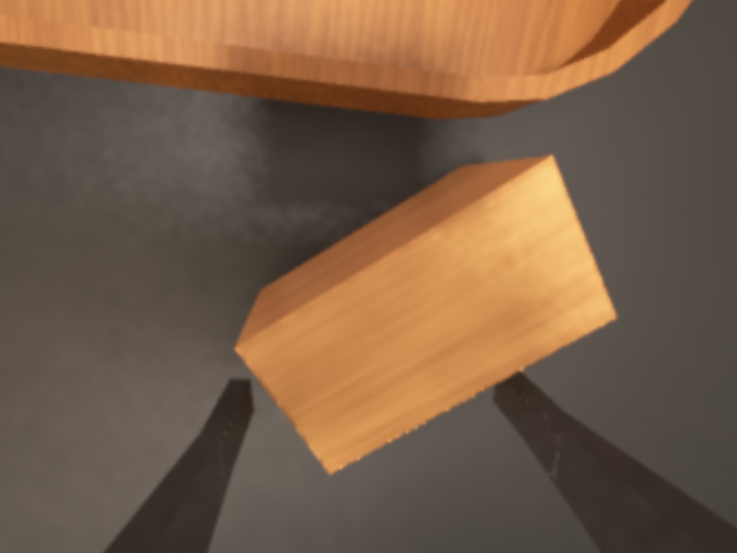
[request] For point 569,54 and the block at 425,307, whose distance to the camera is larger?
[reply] point 569,54
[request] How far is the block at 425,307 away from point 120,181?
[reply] 4.1 inches
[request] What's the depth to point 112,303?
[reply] 5.0 inches
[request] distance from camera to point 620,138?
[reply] 5.6 inches
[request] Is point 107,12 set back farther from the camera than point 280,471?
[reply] no
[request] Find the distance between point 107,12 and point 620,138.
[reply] 6.3 inches
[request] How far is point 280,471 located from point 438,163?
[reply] 5.1 inches
